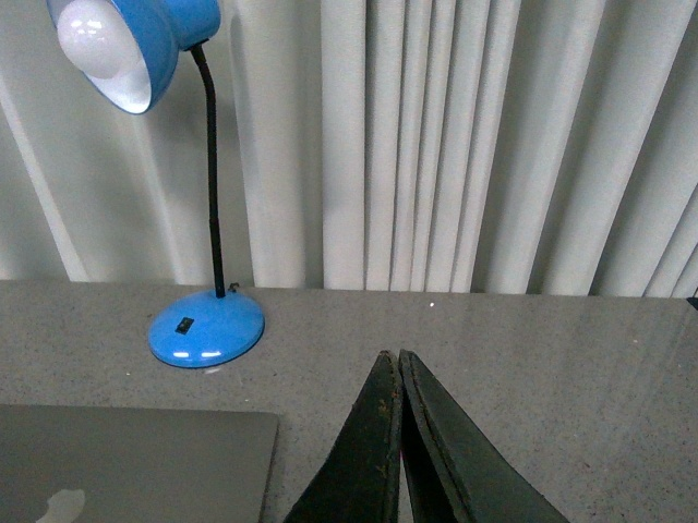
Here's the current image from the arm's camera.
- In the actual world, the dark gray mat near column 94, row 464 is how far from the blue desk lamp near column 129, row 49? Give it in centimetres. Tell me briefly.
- Somewhere around 35.1cm.
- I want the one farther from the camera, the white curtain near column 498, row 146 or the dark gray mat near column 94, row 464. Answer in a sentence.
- The white curtain lies farther out.
